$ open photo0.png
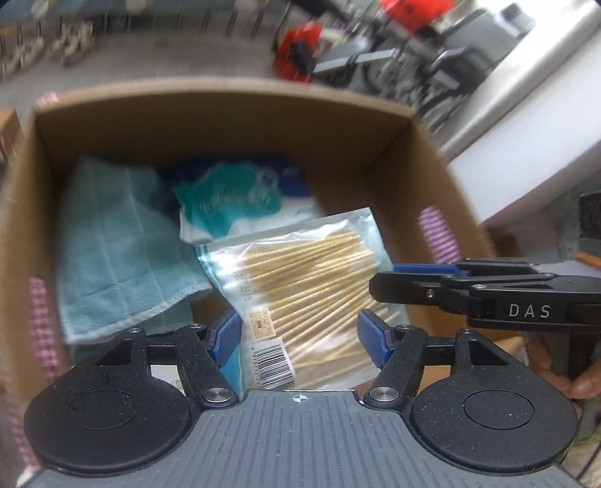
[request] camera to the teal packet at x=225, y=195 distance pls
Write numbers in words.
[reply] nineteen centimetres
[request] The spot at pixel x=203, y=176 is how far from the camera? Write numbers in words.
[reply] twenty centimetres
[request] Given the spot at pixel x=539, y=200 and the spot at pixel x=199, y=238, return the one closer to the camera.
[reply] the spot at pixel x=199, y=238
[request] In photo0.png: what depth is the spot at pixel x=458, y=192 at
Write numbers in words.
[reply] twenty-five centimetres
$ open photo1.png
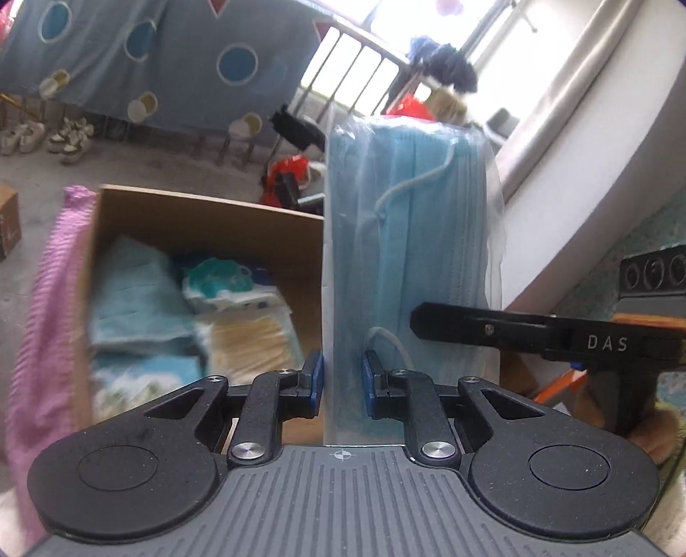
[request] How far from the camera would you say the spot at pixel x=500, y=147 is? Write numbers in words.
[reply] one hundred thirty-seven centimetres
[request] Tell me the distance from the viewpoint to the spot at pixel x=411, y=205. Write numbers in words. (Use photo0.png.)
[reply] thirty centimetres
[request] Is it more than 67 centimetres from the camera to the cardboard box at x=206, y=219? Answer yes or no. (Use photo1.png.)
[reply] no
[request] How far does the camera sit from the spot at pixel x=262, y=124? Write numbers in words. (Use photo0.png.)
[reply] twenty centimetres
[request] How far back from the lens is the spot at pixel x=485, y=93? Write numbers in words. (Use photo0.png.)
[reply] seventy-six centimetres
